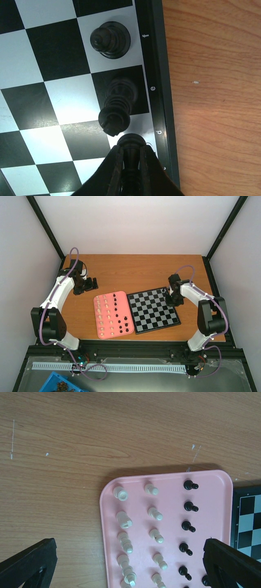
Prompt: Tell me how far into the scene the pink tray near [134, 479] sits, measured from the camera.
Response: 23.1 cm

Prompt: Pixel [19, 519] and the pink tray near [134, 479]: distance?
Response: 16.2 cm

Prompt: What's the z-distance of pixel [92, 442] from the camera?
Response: 21.4 cm

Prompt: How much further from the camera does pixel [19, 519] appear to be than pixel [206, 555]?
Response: 11.4 cm

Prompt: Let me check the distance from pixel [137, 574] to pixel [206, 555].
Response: 19.5 cm

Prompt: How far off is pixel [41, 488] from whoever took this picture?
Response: 20.7 cm

